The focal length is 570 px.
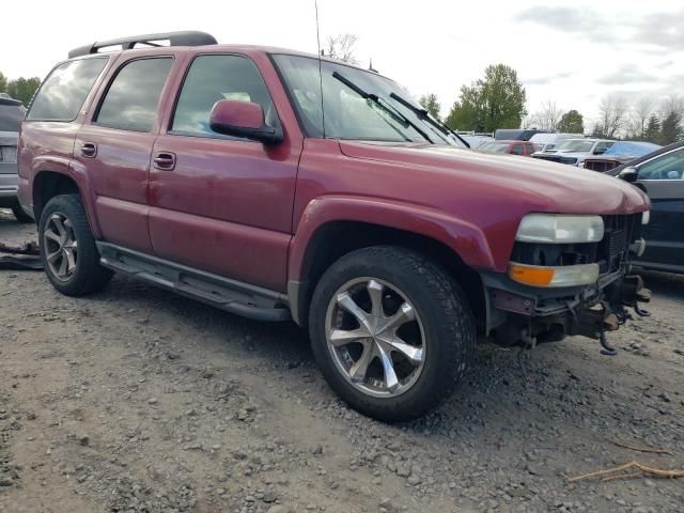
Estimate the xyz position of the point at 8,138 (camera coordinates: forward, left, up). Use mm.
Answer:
(7293, 4256, 1505)

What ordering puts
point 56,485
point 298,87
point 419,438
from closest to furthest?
point 56,485 → point 419,438 → point 298,87

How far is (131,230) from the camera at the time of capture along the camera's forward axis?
3.89 m

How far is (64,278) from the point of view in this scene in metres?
4.51

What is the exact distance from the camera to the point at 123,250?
407 centimetres

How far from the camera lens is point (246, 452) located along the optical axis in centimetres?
251

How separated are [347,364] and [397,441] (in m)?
0.46

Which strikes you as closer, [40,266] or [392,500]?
[392,500]

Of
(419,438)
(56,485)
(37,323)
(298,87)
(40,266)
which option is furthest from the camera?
(40,266)

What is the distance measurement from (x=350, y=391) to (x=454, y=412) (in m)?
0.57

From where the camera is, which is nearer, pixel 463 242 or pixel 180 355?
pixel 463 242

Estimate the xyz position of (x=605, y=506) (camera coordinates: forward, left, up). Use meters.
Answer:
(2.27, -1.05, -0.99)

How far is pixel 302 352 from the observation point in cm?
365

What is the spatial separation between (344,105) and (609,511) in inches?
96.1

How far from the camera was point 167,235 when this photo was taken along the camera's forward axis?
3633 millimetres

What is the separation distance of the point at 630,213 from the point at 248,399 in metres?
2.18

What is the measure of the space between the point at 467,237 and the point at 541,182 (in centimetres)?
42

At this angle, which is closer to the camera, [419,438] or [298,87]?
[419,438]

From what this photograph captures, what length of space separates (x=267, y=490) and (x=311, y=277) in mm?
1139

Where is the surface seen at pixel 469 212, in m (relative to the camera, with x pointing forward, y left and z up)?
(2.44, -0.54, 0.19)

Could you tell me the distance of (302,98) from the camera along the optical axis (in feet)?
10.6

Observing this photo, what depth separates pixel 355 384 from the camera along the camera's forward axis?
2.85 m

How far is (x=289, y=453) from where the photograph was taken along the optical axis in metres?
2.53
